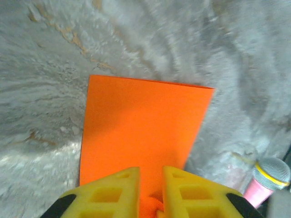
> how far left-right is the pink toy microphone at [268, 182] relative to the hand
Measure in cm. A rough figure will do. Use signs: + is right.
20
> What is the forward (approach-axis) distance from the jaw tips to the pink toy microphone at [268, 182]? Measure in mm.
147
